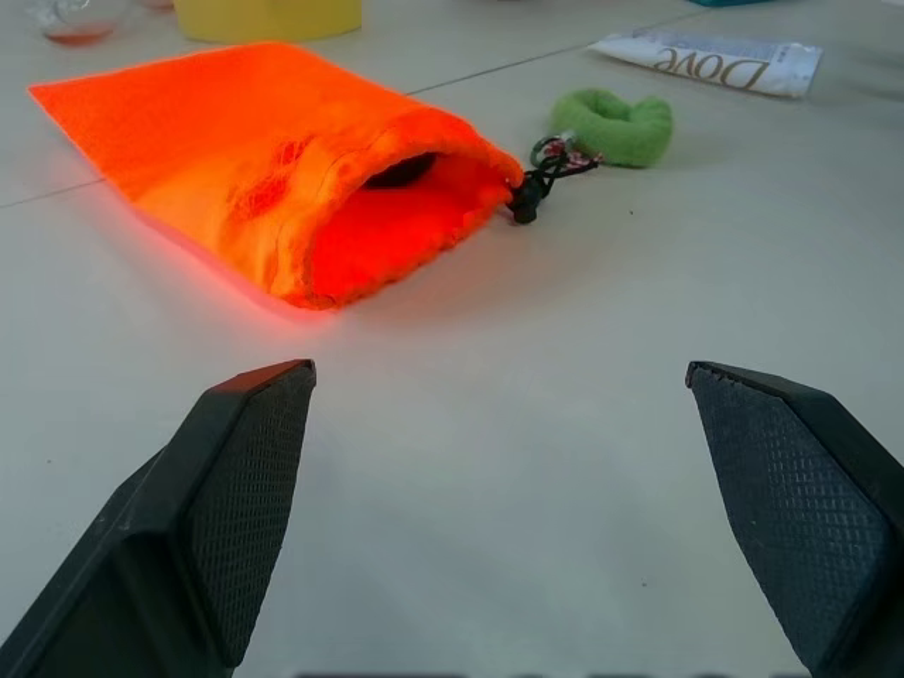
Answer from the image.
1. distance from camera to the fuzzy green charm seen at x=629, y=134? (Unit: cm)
Close to 28.2 cm.
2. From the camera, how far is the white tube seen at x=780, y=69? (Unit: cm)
Roughly 36.7 cm.
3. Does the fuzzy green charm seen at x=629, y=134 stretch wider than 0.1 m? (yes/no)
no
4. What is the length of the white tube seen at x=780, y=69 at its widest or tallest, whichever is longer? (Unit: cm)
Around 15.0 cm long.
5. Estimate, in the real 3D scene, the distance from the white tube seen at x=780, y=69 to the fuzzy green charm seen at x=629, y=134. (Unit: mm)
The distance is about 172 mm.
